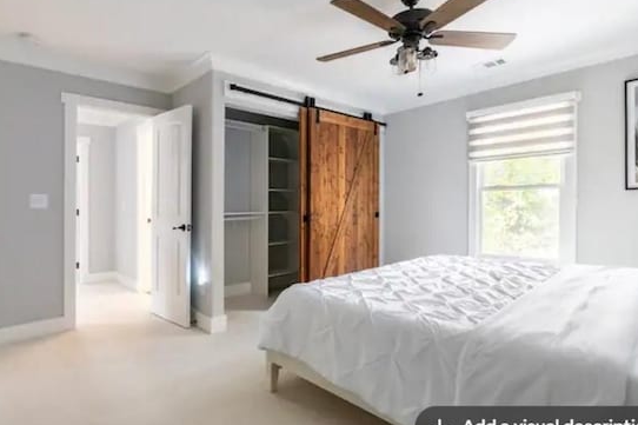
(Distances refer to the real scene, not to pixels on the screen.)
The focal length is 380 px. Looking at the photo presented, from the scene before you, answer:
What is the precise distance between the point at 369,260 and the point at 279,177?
1708mm

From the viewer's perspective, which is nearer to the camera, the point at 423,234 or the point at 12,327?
the point at 12,327

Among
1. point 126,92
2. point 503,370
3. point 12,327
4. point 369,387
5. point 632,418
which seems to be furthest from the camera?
point 126,92

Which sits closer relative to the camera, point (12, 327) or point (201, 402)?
point (201, 402)

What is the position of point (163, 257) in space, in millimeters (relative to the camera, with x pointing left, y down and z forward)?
(1594, 459, 3840)

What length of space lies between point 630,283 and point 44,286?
14.1 feet

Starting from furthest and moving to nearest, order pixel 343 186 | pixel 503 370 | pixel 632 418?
pixel 343 186 → pixel 503 370 → pixel 632 418

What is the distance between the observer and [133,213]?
5256mm

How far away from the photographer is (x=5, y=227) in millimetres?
3090

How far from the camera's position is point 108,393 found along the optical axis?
2253 mm

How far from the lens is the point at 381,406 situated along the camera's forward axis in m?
1.60

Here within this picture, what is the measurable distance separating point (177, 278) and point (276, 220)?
198 centimetres

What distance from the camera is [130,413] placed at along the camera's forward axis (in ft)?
6.69

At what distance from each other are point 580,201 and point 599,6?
1671mm

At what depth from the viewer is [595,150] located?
342 cm

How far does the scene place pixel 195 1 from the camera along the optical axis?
2.47 m

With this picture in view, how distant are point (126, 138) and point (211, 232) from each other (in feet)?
9.71

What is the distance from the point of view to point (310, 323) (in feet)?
6.61

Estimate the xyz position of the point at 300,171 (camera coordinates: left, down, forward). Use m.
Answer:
(0.20, -0.45, 4.20)

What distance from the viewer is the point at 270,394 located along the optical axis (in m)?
2.26

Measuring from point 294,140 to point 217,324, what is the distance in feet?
9.40

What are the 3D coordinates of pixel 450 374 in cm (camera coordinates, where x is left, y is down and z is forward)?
(-50, 62, 143)

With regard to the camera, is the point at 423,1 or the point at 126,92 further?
the point at 126,92
